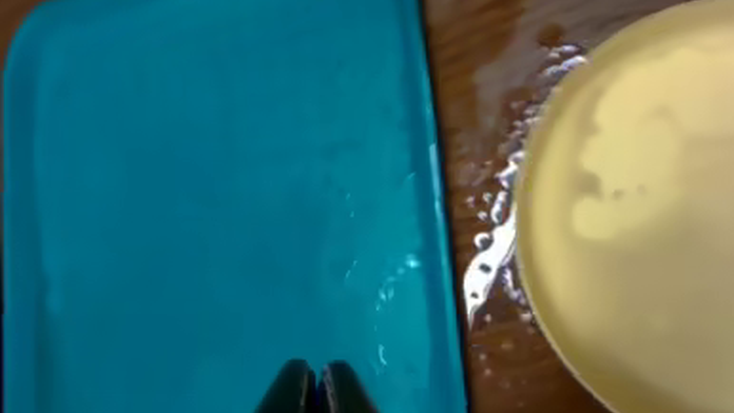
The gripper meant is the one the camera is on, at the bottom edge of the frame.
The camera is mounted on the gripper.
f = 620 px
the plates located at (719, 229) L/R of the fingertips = Right
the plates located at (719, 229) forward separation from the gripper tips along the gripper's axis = 6 inches
